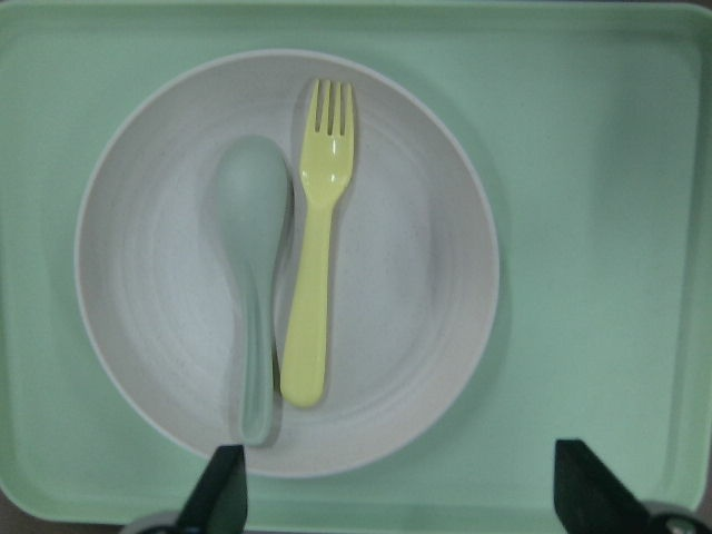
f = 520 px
Determine if the end effector, advanced 190 millimeters along its pointing direction, would still be short of the plate at x=412, y=279. True or false?

false

sideways move needed to align with the plate at x=412, y=279? (Unit: mm) No need to be exact. Just the number. Use signs: + is right.

15

